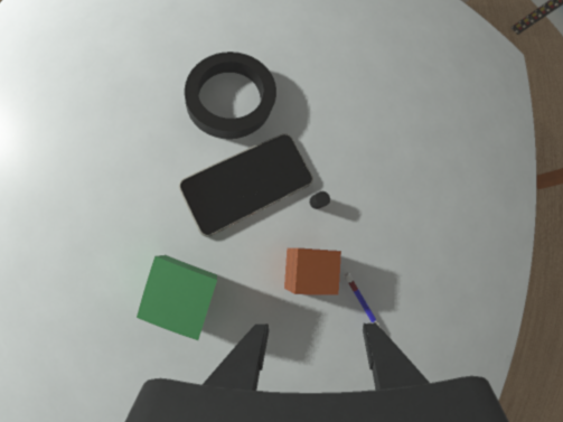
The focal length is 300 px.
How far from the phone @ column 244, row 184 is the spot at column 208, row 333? approx. 16.8 centimetres
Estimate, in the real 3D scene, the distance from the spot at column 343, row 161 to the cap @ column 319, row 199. approx. 7.1 centimetres
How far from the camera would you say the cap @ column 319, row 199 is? approx. 32.2 centimetres
